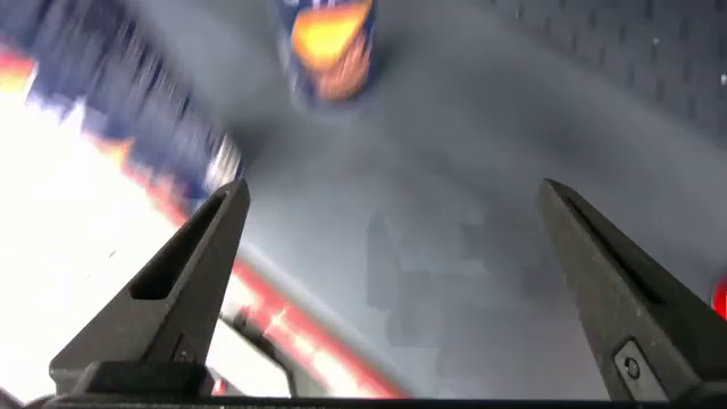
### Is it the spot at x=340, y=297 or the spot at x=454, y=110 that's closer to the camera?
The spot at x=340, y=297 is closest.

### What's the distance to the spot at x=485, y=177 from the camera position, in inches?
10.9 in or so.

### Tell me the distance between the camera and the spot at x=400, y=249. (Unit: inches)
Maybe 10.2 in.

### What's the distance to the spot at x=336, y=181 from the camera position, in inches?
Around 10.8 in.

